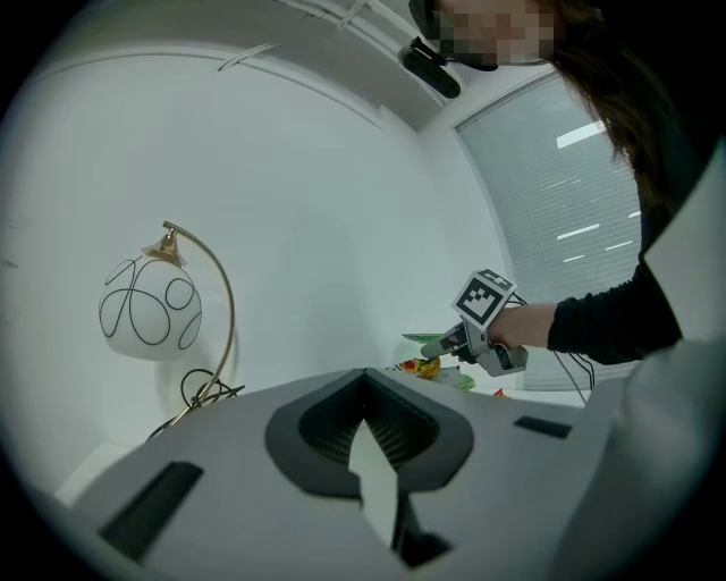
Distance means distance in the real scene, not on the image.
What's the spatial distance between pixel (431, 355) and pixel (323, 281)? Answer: about 300 mm
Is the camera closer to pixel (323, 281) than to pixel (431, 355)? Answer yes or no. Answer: no
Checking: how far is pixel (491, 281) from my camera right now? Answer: about 212 mm
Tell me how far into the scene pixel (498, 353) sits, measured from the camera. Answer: about 212 mm
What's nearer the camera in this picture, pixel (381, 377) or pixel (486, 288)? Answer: pixel (381, 377)
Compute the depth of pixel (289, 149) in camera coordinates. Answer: about 427 mm
